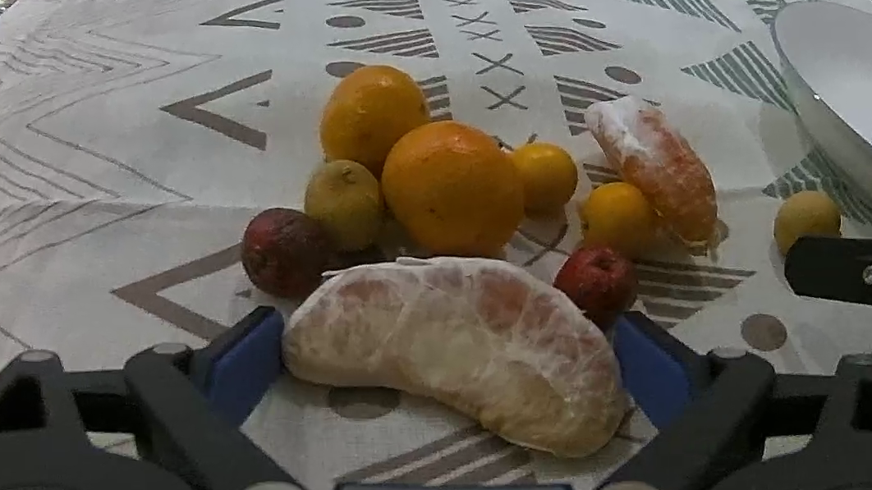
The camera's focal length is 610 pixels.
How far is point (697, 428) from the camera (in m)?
0.07
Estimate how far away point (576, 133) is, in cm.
24.3
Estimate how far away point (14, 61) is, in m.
0.24
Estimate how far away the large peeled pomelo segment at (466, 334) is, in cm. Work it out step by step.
Actual size ≈ 3.9 cm
Endpoints: (445, 405), (489, 259)
Size in pixels = √((489 − 445)² + (405 − 259)²) = 152 px
Depth = focal length × actual size ÷ size in pixels = 610 × 3.9 ÷ 152 = 15.7 cm
